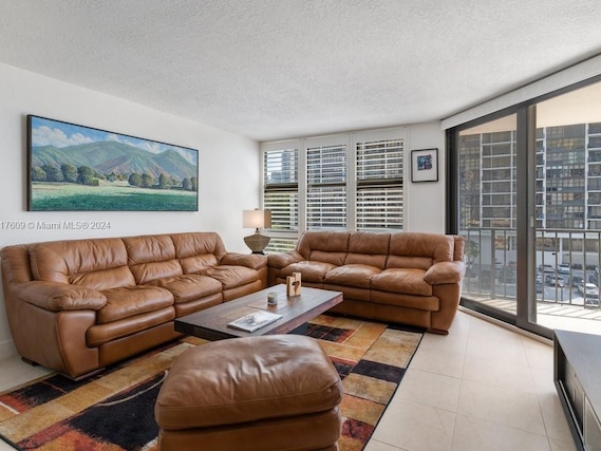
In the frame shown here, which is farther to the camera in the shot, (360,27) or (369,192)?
(369,192)

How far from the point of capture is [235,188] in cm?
519

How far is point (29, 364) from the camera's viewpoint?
265cm

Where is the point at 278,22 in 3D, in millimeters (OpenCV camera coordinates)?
(-139, -1300, 2128)

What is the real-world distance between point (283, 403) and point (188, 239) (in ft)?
10.2

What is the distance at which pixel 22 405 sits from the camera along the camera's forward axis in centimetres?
206

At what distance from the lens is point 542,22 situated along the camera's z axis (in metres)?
2.05

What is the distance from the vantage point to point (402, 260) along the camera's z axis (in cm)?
404

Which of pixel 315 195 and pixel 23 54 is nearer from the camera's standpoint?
pixel 23 54

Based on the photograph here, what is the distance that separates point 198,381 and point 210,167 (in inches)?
150

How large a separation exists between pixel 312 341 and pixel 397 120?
11.6 ft

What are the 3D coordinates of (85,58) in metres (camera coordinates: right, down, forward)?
(-1.69, -1.31, 2.68)

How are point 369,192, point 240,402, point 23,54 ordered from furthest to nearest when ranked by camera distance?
point 369,192 → point 23,54 → point 240,402

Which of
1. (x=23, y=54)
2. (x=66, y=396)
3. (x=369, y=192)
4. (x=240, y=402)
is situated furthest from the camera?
(x=369, y=192)

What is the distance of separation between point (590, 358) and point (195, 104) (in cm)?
399

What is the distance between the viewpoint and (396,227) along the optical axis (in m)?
4.72

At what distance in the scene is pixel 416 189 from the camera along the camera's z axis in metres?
4.54

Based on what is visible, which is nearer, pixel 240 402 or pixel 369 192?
pixel 240 402

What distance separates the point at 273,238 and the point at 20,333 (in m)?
3.55

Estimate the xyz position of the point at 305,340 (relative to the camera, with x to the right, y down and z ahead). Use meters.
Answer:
(0.03, 0.62, 1.77)

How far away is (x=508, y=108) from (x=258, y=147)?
3.74 m

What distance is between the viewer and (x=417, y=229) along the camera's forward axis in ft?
15.0

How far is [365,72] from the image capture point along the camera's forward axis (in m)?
2.87
